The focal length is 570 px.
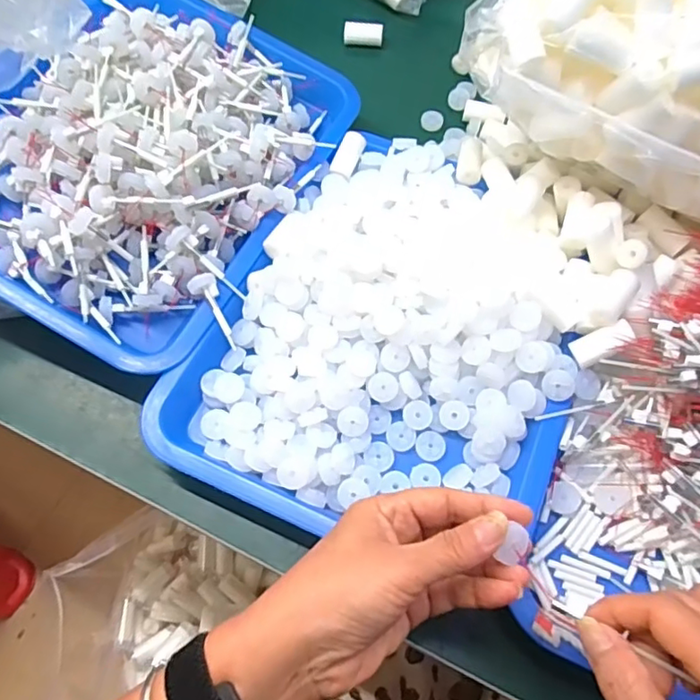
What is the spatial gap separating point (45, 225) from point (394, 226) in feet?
0.817

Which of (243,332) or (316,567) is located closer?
(316,567)

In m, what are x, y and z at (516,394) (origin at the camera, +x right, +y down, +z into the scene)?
(0.113, 0.030, 0.388)

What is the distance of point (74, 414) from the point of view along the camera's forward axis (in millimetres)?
419

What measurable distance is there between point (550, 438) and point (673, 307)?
13.4 centimetres

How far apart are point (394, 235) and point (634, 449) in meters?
0.227

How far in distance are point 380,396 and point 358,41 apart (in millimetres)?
416

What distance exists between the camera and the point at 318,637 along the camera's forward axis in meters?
0.247

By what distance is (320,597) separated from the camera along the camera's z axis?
9.99 inches

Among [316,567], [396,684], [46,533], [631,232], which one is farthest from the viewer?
[46,533]

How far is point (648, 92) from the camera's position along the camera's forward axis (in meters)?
0.347

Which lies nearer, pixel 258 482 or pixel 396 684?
pixel 258 482

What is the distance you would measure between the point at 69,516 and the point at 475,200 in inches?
40.45

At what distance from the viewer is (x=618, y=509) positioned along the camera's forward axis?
374 mm

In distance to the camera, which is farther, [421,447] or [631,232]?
[631,232]

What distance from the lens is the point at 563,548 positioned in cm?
37.0

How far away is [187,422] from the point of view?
0.403 m

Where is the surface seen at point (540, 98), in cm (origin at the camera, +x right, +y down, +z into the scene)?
(12.4, -16.4, 37.1)

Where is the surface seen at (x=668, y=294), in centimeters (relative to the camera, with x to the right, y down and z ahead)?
(22.9, -4.0, 41.1)

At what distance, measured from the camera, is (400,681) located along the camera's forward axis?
51.6 centimetres

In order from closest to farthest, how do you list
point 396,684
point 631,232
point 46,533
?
point 631,232
point 396,684
point 46,533

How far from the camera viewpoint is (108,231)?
42.1 centimetres

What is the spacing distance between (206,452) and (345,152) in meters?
0.276
